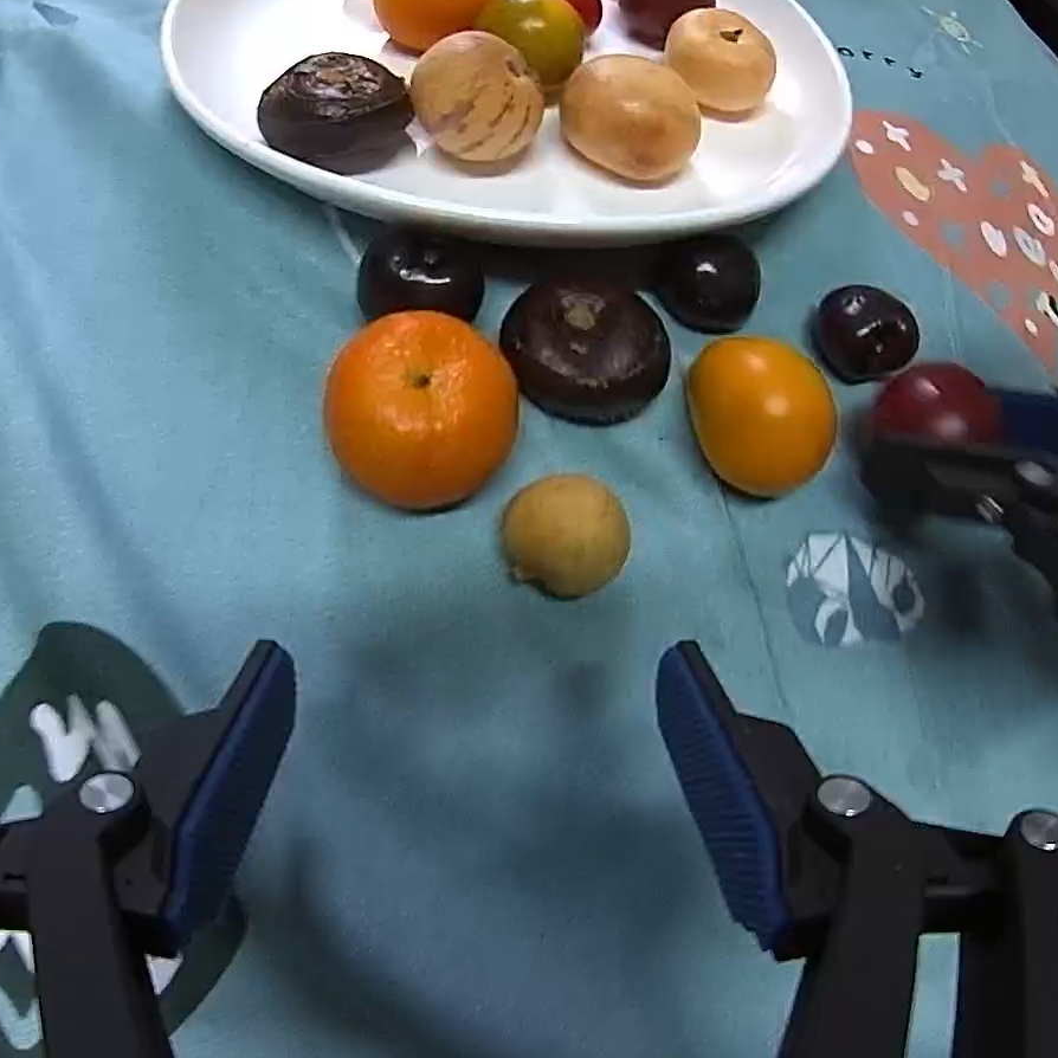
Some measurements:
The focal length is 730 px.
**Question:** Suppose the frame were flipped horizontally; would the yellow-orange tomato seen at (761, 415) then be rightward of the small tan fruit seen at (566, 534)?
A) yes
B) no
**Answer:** B

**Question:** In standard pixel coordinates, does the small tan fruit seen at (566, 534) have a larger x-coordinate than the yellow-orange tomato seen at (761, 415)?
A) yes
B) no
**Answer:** B

